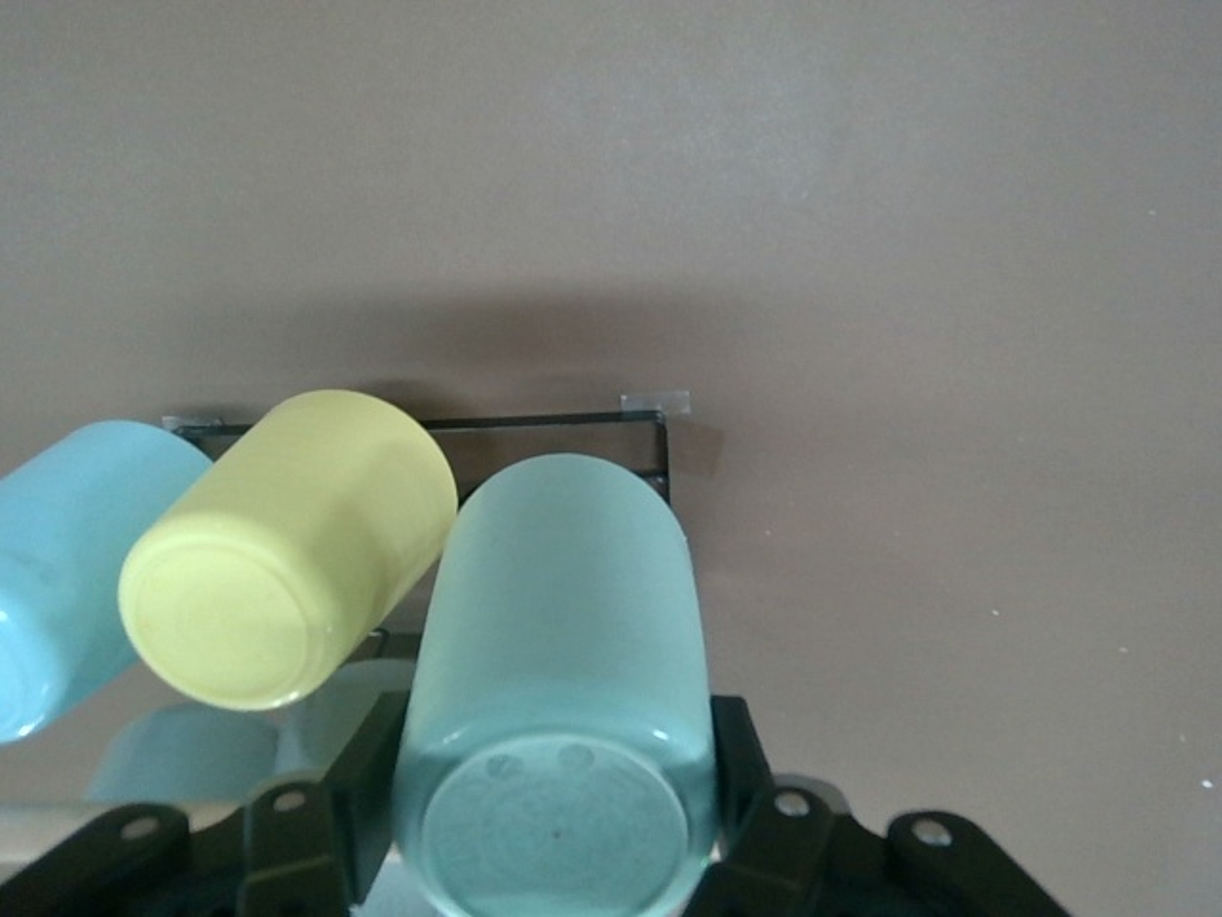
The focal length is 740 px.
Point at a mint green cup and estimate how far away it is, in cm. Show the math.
Location: (554, 648)
Opposite edges: (413, 685), (707, 685)
Apparent span = 707 - 413 = 294 px
True span ≈ 5.5 cm
Distance = focal length * true span / apparent span = 740 * 5.5 / 294 = 13.8 cm
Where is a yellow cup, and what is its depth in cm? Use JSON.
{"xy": [289, 554], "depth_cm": 17.7}
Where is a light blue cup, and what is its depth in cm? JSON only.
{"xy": [67, 554], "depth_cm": 19.6}
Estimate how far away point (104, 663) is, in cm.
20.0
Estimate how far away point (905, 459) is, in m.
0.333
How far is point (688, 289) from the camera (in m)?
0.311
